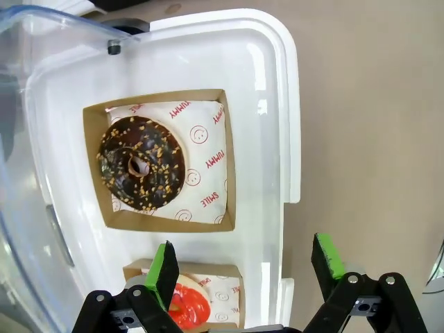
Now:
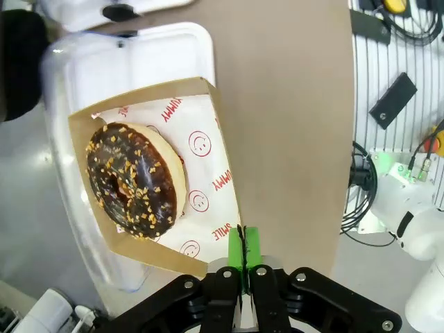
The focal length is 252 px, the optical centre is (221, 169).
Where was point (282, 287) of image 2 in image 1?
on the gripper
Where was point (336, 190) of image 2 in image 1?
[428, 261]
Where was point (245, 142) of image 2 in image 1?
[333, 219]
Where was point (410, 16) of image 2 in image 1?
out of view
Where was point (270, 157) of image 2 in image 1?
[363, 237]
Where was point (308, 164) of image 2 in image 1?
[406, 238]
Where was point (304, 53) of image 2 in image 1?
[419, 78]
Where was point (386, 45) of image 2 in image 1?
out of view
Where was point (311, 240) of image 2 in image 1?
hidden
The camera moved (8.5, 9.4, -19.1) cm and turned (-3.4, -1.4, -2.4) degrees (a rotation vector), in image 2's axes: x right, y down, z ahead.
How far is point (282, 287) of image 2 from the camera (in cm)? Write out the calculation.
Same point in image 1: it moves with the camera, so can't triangulate
Depth by eye ≈ 9.9 cm
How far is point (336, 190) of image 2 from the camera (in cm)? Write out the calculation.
Same point in image 1: (428, 261)
Lens distortion: too large to triangulate
Depth by eye ≈ 45.7 cm
